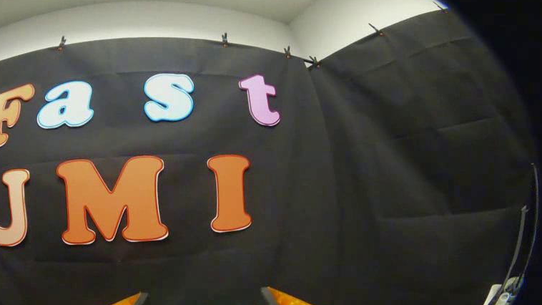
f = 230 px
**Question:** Estimate the distance from the camera to the point at <218, 182>.
**Answer:** roughly 93.2 cm

**Question:** please estimate depth for the black cloth wall at <382, 205>
**Answer:** roughly 101.1 cm

**Question:** Tell me the distance from the viewpoint to the point at <347, 50>.
**Answer:** roughly 117.8 cm

**Question:** If I'm looking through this camera, how far away is the point at <292, 92>?
**Answer:** roughly 126.8 cm

